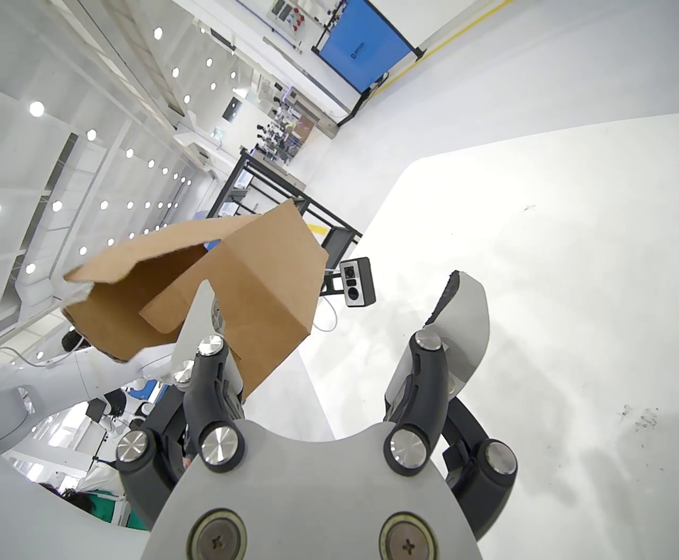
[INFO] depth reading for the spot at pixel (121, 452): 0.07 m
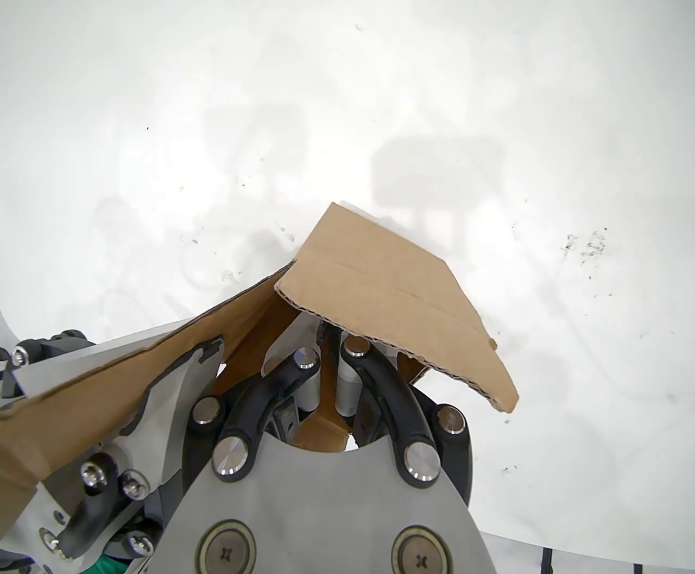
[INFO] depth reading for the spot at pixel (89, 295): 0.26 m
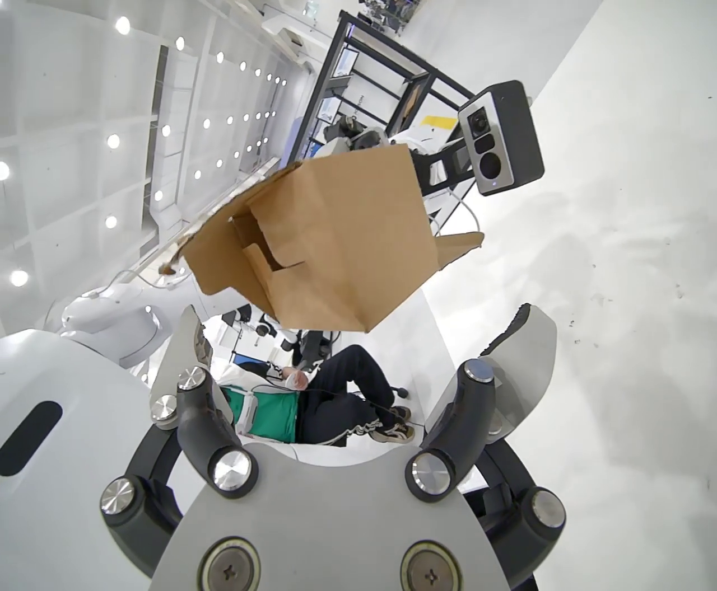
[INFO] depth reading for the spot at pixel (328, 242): 0.12 m
